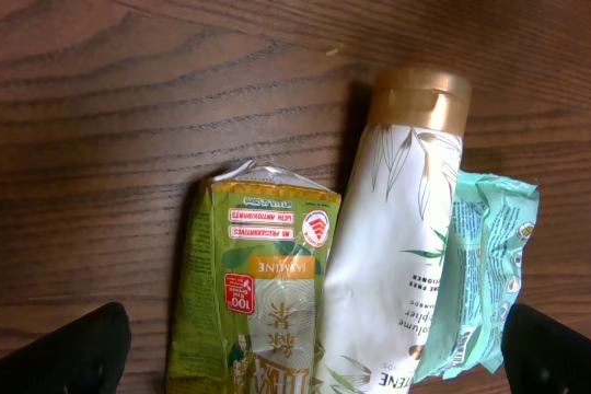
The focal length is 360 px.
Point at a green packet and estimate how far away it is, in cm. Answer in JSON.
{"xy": [497, 200], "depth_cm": 20.5}
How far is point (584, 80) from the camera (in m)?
0.29
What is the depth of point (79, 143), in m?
0.14
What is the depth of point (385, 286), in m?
0.16
